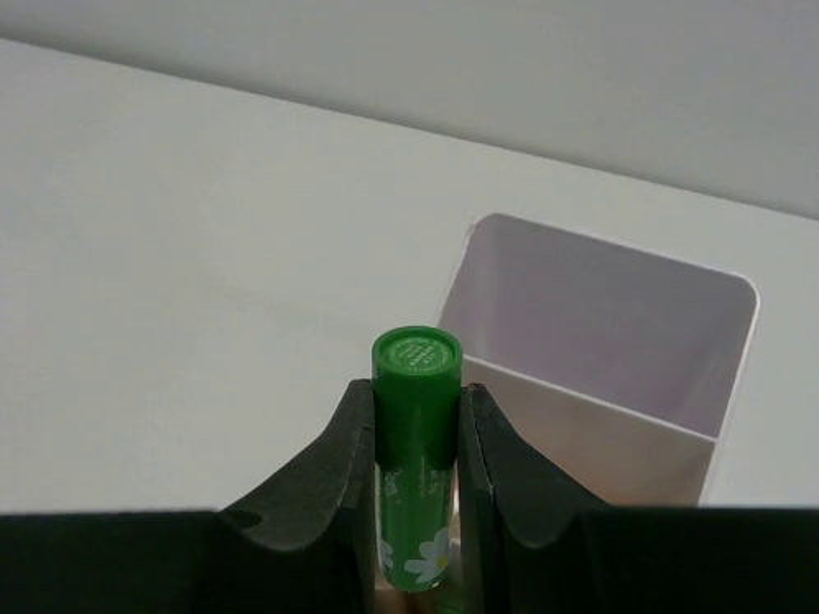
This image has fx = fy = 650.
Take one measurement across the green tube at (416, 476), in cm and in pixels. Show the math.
True span ≈ 5.8 cm
Edges: (416, 326), (416, 590)
Span in the image = 590 - 326 = 264 px
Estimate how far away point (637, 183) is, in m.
0.42
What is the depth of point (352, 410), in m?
0.13
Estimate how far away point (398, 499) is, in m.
0.13
